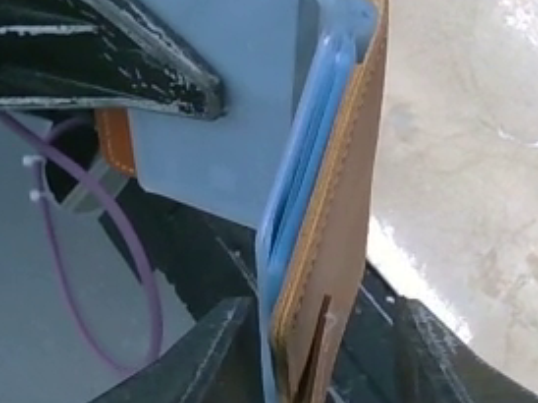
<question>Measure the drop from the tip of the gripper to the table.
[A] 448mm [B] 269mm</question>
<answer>[B] 269mm</answer>
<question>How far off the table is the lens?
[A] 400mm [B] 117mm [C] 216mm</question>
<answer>[A] 400mm</answer>
